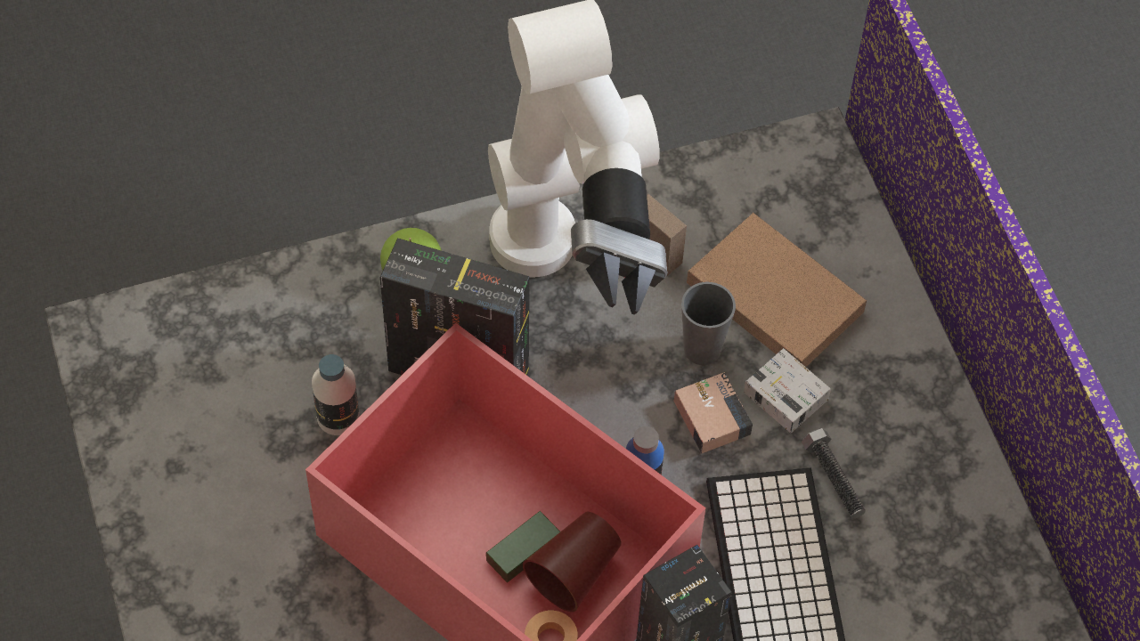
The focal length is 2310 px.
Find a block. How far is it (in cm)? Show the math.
Location: (520, 546)
Endpoints: (494, 569), (551, 523)
Apparent size = sqrt((551 - 494)**2 + (569 - 523)**2) = 73 px
Physical size ~ 8.9 cm
Depth = focal length * physical size / apparent size = 2310 * 8.9 / 73 = 281.6 cm
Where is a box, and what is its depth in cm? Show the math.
Location: (449, 299)
Endpoints: (383, 306), (528, 306)
Apparent size = 528 - 383 = 145 px
Physical size ~ 18.0 cm
Depth = focal length * physical size / apparent size = 2310 * 18.0 / 145 = 286.8 cm
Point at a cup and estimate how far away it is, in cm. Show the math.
Location: (573, 561)
Endpoints: (541, 594), (610, 525)
Apparent size = sqrt((610 - 541)**2 + (594 - 525)**2) = 98 px
Physical size ~ 12.1 cm
Depth = focal length * physical size / apparent size = 2310 * 12.1 / 98 = 285.2 cm
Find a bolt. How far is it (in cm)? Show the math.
Location: (833, 470)
Endpoints: (811, 432), (860, 514)
Apparent size = sqrt((860 - 811)**2 + (514 - 432)**2) = 96 px
Physical size ~ 12.0 cm
Depth = focal length * physical size / apparent size = 2310 * 12.0 / 96 = 288.8 cm
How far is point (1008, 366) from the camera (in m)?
2.83
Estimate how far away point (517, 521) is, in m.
2.81
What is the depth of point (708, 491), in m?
2.83
